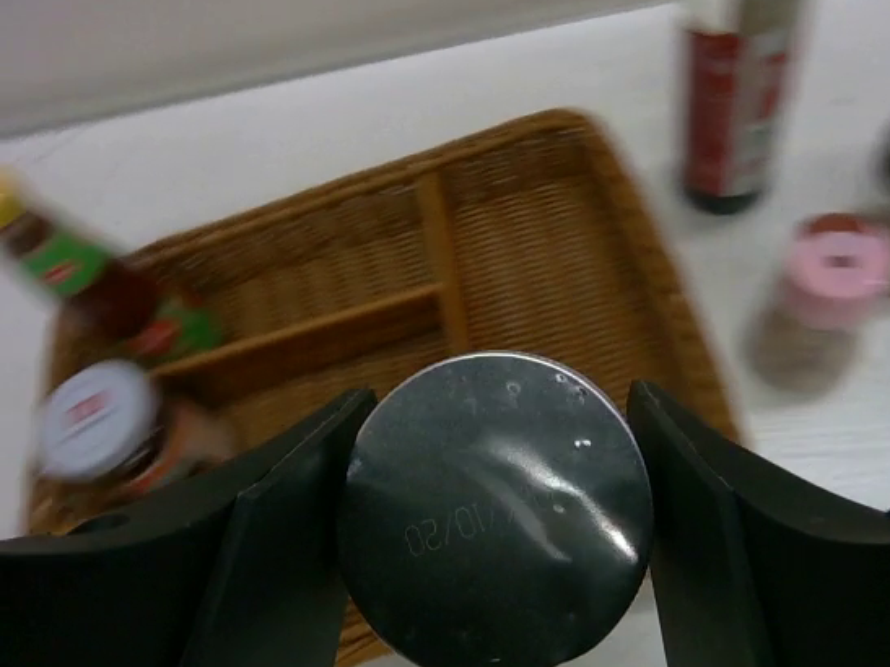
1. distance camera the tall bottle at <142, 314>
Measure in centimetres.
It's roughly 37.5 cm from the lens.
2. gripper aperture needed for the jar at <843, 257> in centimetres?
Looks like 4.2 cm.
3. What distance separates the tray at <500, 238> from the camera in centimetres?
Estimated at 45.1 cm.
